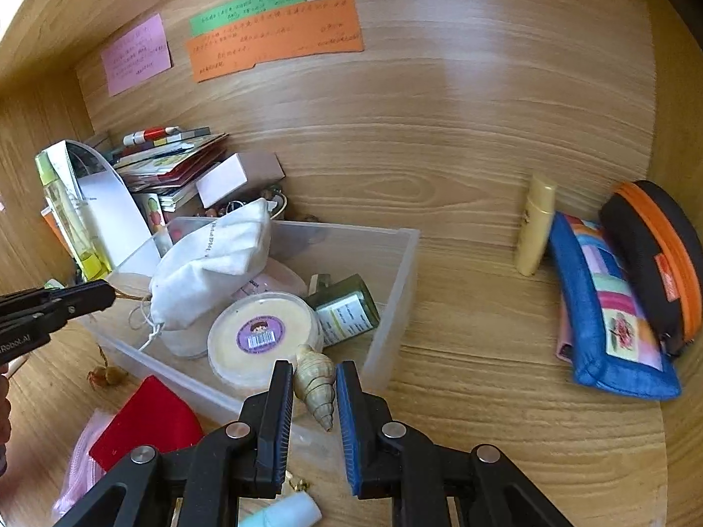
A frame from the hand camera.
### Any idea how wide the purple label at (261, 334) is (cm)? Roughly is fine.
3 centimeters.

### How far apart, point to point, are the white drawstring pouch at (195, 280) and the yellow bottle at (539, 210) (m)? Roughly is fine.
0.29 meters.

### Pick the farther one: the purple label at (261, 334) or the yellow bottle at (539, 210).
The yellow bottle.

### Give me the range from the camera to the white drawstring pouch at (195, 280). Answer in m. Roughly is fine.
0.19 meters.

